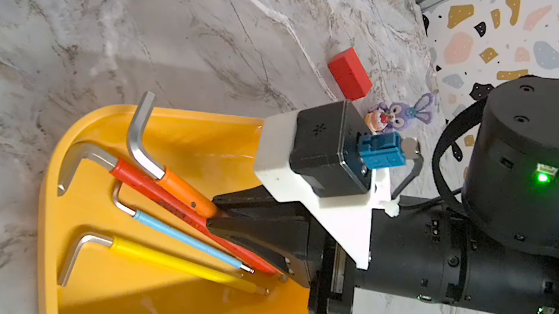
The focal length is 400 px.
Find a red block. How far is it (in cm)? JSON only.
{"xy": [347, 70], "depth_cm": 50.8}
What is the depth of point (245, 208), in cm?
26.2
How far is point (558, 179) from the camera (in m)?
0.157
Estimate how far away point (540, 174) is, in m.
0.160
